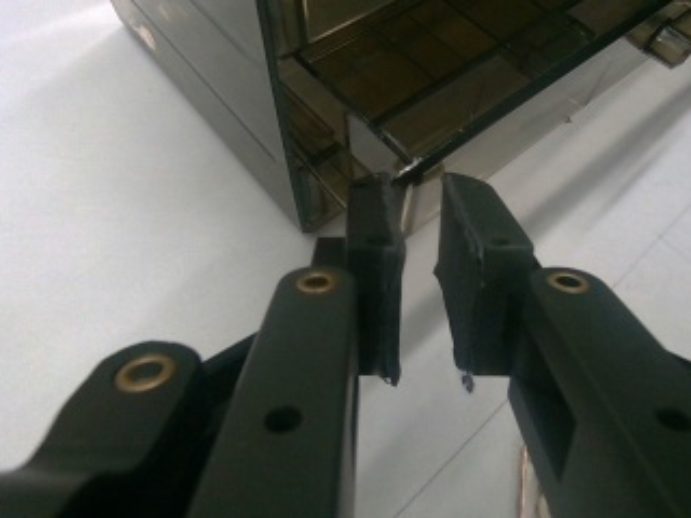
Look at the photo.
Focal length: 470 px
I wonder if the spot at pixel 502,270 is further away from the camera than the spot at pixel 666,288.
no
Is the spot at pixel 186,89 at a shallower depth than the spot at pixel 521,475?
no
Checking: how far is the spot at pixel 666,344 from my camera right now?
0.142 meters
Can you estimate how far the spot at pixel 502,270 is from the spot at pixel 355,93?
0.122 meters
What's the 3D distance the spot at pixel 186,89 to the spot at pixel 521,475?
0.172 meters
